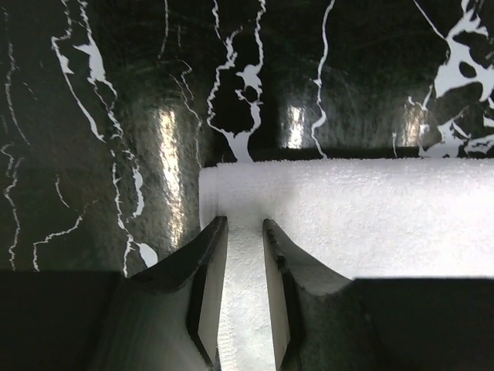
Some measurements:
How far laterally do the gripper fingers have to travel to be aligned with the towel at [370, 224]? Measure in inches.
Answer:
right by 2.5 in
